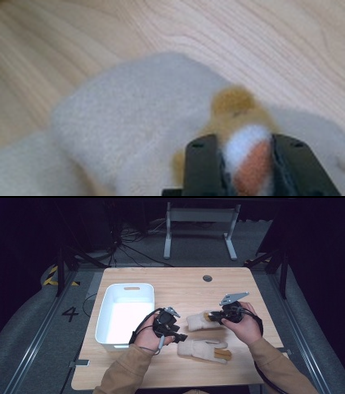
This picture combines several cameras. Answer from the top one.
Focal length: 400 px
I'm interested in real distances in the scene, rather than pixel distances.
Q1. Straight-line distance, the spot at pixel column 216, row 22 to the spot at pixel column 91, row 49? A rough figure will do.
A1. 3 inches

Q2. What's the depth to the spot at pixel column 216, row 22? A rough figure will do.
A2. 11 inches, roughly.

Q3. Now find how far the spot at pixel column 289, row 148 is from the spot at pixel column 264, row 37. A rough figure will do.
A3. Roughly 7 inches in a straight line.

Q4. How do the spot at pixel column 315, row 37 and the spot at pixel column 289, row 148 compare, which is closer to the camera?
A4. The spot at pixel column 289, row 148 is the nearer one.

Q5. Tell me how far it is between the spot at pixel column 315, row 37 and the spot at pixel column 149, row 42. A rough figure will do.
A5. Approximately 4 inches.

